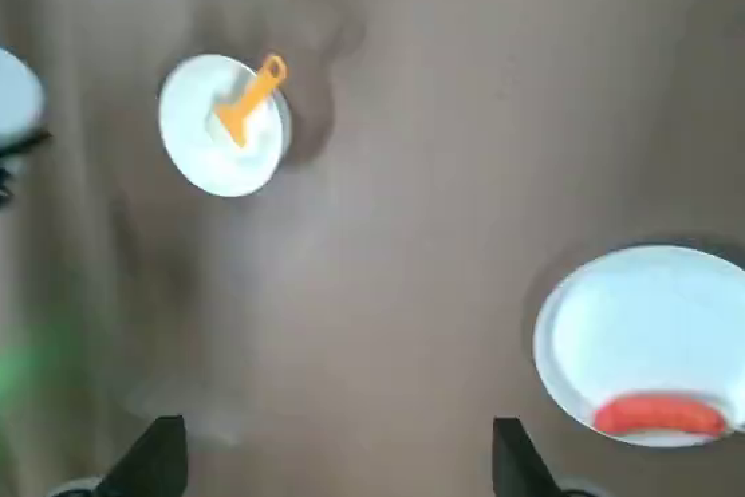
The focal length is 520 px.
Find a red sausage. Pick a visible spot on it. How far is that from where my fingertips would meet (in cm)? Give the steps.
Where the fingertips would meet: at (343, 422), depth ≈ 15.6 cm
Red sausage: at (639, 411), depth ≈ 43.1 cm
Forward = object depth - fingertip depth = 43.1 - 15.6 = 27.5 cm
Right of the fingertips ≈ 23.3 cm
Down from the fingertips ≈ 8.9 cm
Distance = √(forward² + right² + down²) = √(27.5² + 23.3² + 8.9²) = 37.1 cm
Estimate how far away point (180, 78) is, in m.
0.44
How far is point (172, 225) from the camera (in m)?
0.55
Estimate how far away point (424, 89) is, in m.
0.42
